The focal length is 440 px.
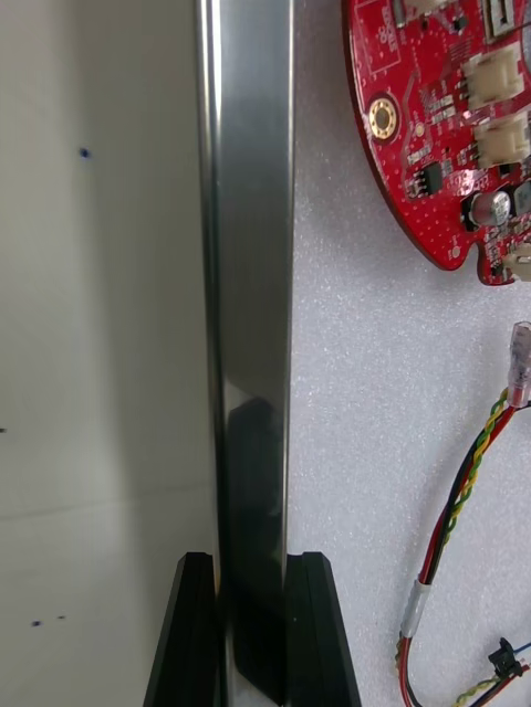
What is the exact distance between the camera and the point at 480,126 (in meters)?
0.108

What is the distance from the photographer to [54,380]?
0.318 feet

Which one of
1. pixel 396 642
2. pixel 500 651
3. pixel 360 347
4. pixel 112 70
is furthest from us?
pixel 500 651

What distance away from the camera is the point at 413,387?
13.6 centimetres

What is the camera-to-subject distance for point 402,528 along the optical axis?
15.6 cm

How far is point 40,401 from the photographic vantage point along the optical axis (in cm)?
9.7

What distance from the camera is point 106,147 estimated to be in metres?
0.086

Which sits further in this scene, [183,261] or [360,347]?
[360,347]

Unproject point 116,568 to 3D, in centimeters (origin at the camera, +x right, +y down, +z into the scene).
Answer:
(-3.8, 5.8, 11.7)

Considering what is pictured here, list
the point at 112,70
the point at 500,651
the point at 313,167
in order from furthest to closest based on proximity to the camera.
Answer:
the point at 500,651
the point at 313,167
the point at 112,70

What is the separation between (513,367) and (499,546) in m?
0.086

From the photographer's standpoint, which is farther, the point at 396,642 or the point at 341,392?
the point at 396,642

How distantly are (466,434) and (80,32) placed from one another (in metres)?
0.156

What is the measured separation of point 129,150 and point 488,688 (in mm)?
291

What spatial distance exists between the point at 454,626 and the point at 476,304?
0.151 m

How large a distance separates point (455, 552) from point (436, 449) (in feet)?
0.184

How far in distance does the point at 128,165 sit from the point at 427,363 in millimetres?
101

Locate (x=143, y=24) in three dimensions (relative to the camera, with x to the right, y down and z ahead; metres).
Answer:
(-0.021, -0.062, 0.081)

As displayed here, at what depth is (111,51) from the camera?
0.081m

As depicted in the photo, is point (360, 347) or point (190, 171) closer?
point (190, 171)

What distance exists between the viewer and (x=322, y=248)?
11.0cm

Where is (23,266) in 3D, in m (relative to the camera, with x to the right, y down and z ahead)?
(-0.047, -0.017, 0.088)

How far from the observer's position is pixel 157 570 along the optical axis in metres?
0.123
